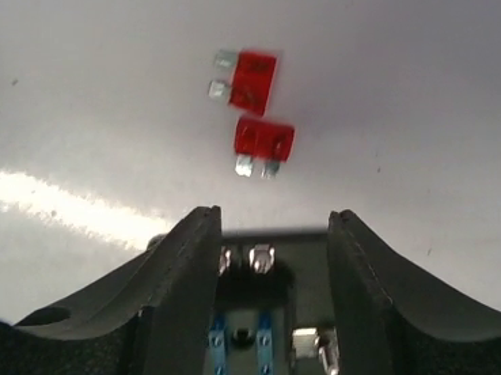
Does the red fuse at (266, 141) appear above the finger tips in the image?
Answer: Yes.
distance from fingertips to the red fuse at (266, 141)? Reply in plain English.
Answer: Something like 3.4 centimeters.
